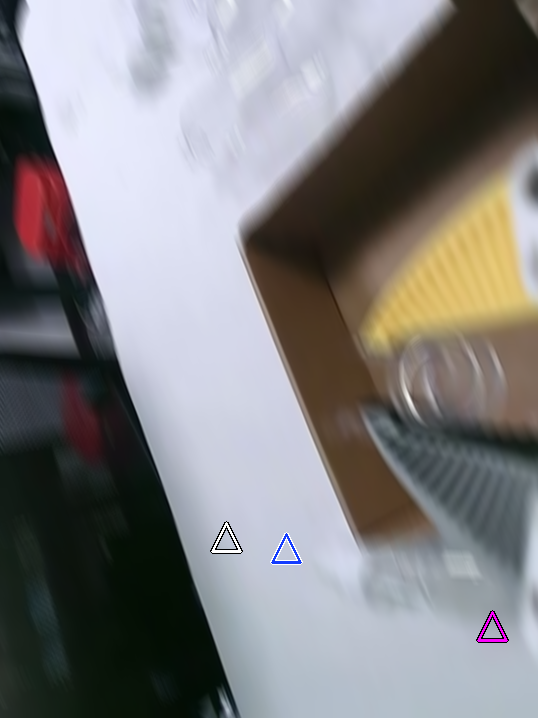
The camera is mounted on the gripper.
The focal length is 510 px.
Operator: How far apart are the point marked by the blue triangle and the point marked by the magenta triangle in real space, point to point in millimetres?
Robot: 137 mm
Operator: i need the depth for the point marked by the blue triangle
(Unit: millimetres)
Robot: 334 mm
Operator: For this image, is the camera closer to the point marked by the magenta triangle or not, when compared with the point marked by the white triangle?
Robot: yes
